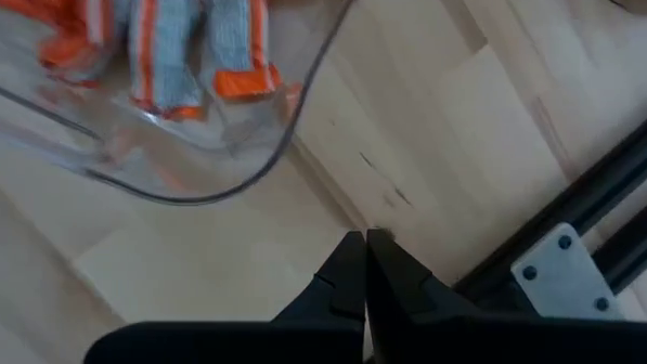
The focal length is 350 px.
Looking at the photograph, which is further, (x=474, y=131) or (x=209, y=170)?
(x=474, y=131)

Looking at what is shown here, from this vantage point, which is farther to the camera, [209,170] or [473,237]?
[473,237]

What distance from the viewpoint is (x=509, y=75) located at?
228mm

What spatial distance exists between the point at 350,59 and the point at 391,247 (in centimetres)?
15.0

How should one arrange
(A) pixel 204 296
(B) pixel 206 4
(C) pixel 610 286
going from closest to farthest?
1. (B) pixel 206 4
2. (A) pixel 204 296
3. (C) pixel 610 286

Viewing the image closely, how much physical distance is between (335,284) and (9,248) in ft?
0.690

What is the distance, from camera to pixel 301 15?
0.662 ft

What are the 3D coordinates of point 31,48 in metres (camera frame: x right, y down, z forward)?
(-0.152, -0.070, 0.180)

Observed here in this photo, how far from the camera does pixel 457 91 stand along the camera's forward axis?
22.3cm

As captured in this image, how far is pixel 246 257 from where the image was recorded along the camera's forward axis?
0.211 m

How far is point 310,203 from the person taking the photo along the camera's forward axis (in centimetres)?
21.4

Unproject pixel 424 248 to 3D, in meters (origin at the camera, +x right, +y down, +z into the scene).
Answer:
(0.066, 0.044, 0.230)

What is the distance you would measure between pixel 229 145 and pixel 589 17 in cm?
25.1

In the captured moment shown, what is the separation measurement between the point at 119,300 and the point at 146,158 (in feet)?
0.275

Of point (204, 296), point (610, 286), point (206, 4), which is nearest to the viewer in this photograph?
point (206, 4)

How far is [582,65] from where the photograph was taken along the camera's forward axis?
0.777 ft

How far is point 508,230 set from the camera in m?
0.240

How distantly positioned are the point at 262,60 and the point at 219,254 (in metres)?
0.114

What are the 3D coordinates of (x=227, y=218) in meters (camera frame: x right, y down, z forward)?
(-0.057, 0.021, 0.206)

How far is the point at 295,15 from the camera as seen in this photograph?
0.660 ft

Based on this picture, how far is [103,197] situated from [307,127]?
4.77 inches

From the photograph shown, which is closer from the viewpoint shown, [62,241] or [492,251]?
[62,241]

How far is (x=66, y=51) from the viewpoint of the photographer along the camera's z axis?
0.175 meters
